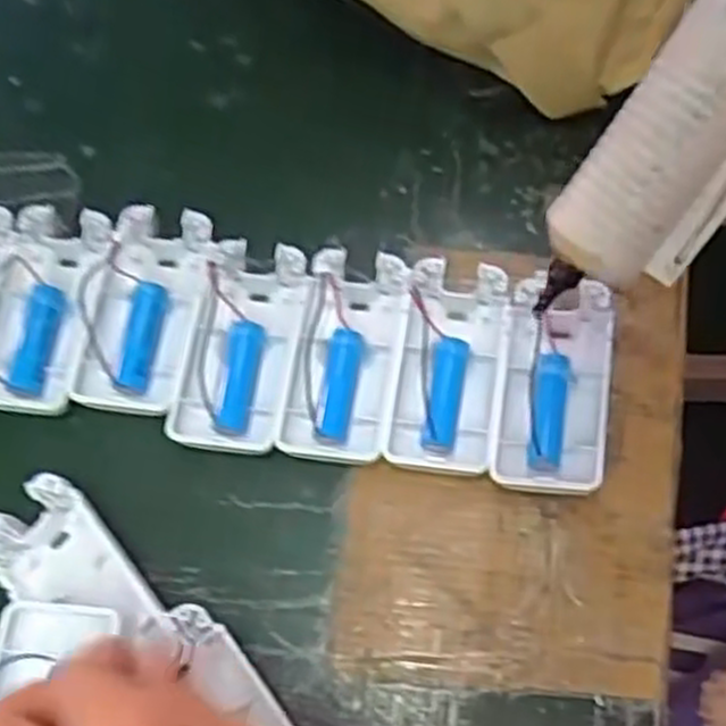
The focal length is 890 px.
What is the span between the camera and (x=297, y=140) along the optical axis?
1.439ft

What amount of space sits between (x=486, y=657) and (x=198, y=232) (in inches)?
8.89

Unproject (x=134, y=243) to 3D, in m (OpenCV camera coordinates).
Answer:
(-0.102, -0.054, 0.421)

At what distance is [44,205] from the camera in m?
0.44

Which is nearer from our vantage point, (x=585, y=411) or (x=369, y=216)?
(x=585, y=411)

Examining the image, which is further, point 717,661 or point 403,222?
point 717,661

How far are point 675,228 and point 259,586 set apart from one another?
21.4 cm

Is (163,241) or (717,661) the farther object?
(717,661)

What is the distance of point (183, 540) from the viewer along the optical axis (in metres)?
0.38

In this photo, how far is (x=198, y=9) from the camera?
477 mm

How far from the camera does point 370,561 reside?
363 mm

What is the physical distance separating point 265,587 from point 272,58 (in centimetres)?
25.8

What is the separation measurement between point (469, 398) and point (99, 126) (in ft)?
0.76

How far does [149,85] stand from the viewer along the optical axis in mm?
469

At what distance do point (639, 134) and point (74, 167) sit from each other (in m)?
0.28

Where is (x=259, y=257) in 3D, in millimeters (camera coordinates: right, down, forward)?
(-47, -48, 422)

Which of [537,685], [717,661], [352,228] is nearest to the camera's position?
[537,685]

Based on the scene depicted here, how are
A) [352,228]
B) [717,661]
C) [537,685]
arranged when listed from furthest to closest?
1. [717,661]
2. [352,228]
3. [537,685]

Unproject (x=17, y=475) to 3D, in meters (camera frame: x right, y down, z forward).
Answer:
(-0.144, 0.048, 0.391)

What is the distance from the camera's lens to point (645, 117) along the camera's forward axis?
0.28 metres

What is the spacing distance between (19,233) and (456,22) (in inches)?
8.53

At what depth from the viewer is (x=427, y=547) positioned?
361 millimetres

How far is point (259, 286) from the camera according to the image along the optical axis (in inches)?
16.23
